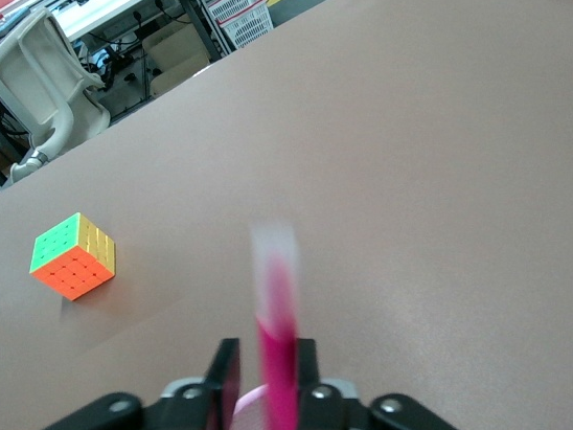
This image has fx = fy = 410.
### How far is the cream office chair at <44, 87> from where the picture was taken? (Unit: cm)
137.2 cm.

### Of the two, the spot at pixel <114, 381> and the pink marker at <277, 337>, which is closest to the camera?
The pink marker at <277, 337>.

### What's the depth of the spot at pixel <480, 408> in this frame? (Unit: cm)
23.3 cm.

